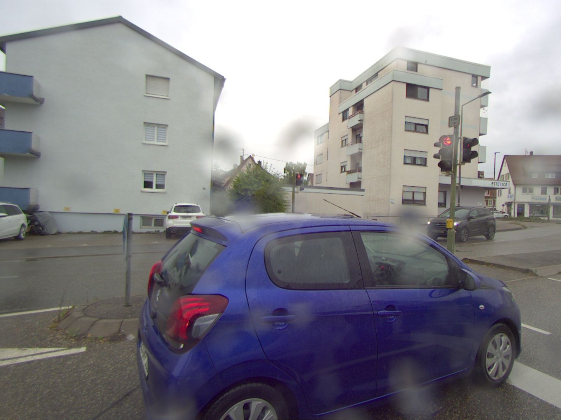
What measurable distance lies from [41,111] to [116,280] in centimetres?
932

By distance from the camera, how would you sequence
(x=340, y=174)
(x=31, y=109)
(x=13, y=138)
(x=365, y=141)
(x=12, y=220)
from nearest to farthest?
(x=12, y=220), (x=13, y=138), (x=31, y=109), (x=365, y=141), (x=340, y=174)

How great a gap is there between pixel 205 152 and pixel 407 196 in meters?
17.7

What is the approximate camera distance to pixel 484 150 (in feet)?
110

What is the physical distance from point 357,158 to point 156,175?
2143 cm

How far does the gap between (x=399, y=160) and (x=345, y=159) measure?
8.40 meters

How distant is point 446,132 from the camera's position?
7.57 m

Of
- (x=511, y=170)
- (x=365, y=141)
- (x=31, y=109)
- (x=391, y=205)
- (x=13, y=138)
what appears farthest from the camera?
(x=511, y=170)

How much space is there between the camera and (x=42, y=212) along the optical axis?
1820 cm

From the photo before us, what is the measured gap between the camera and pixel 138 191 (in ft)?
65.9

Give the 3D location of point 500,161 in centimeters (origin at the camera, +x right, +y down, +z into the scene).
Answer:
(4731, -1012, 7100)

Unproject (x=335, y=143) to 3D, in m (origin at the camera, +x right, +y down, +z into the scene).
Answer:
(6.35, -7.31, 39.31)

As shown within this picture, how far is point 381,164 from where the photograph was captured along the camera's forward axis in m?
29.8

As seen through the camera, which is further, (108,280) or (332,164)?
(332,164)

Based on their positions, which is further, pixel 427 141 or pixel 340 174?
pixel 340 174

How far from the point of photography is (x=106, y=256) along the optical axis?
19.6m

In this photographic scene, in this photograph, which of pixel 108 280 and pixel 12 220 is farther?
pixel 108 280

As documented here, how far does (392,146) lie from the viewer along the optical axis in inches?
1134

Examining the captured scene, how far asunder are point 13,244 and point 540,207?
79.5 metres

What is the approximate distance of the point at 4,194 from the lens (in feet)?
57.4

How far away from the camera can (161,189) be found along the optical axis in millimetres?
20539

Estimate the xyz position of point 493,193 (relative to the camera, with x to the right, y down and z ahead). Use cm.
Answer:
(4793, -355, 7435)

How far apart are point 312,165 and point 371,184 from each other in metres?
21.3
